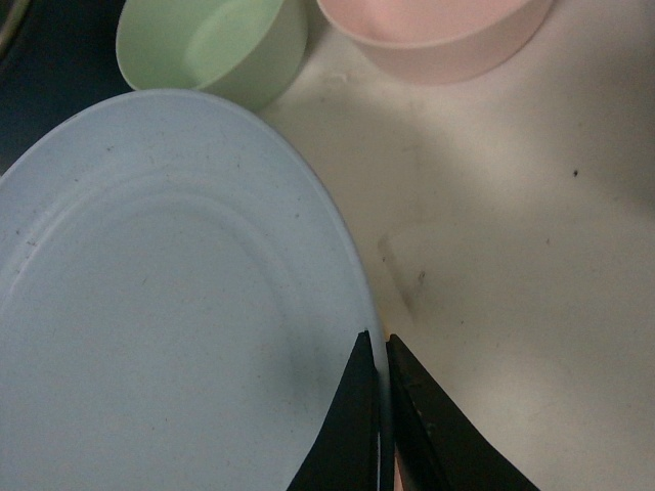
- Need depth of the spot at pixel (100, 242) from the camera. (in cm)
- around 17.1 centimetres
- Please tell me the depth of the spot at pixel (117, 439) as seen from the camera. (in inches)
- around 5.7 inches
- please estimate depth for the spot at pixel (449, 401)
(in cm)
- around 7.4 centimetres
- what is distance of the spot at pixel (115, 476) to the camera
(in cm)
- around 14.3 centimetres
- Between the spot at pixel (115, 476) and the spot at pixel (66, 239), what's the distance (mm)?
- around 100 millimetres
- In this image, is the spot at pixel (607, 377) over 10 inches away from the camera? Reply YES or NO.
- NO
